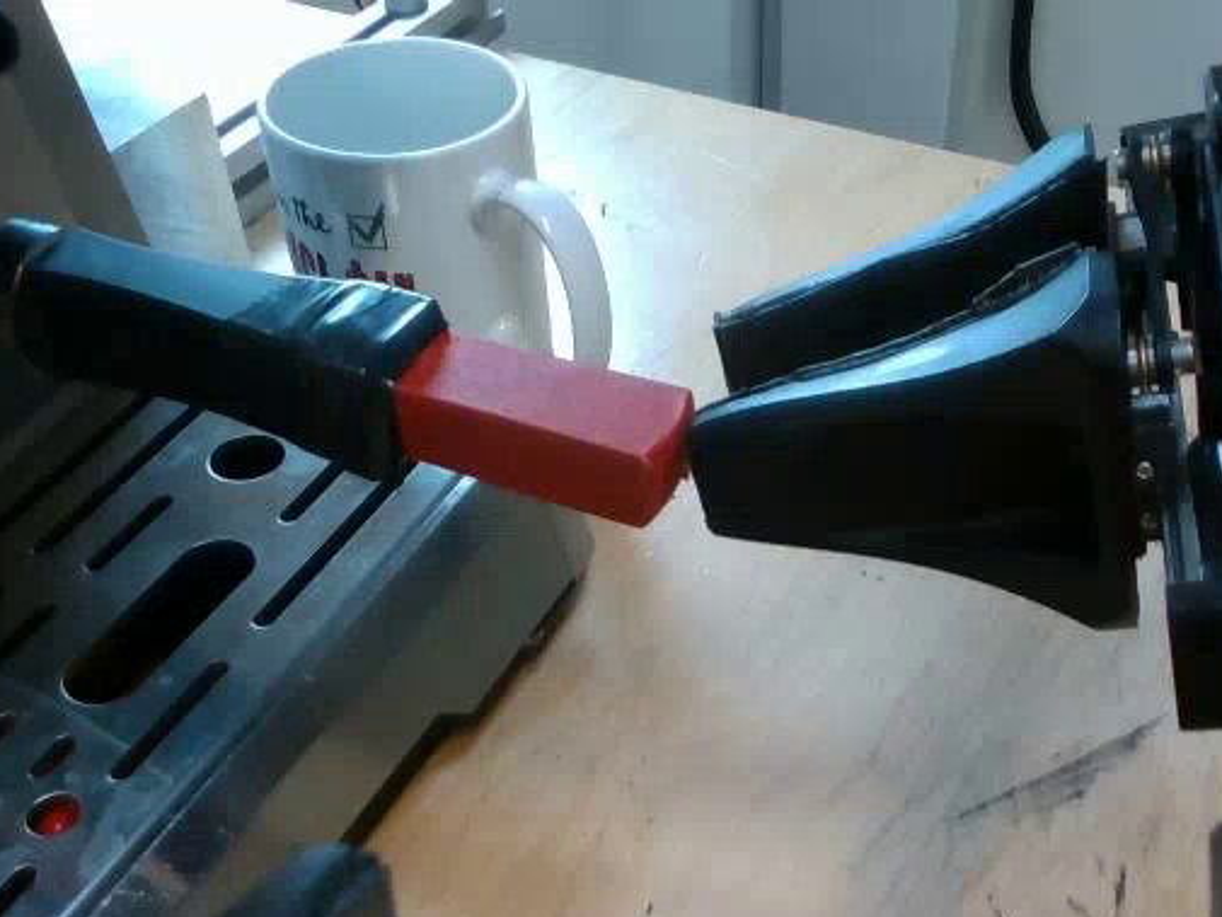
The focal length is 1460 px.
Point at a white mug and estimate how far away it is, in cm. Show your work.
Position in the image: (412, 170)
Edges: (292, 251), (547, 185)
Span in pixels = √((547 - 292)² + (251 - 185)²) = 263 px
Physical span ≈ 8.3 cm
Depth = focal length · physical span / span in pixels = 1460 · 8.3 / 263 = 46.1 cm
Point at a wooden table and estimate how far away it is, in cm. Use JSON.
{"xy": [896, 799], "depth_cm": 38.2}
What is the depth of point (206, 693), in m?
0.327
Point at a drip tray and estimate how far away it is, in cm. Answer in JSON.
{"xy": [194, 606], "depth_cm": 35.6}
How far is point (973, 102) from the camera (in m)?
1.369
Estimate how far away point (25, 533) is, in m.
0.362
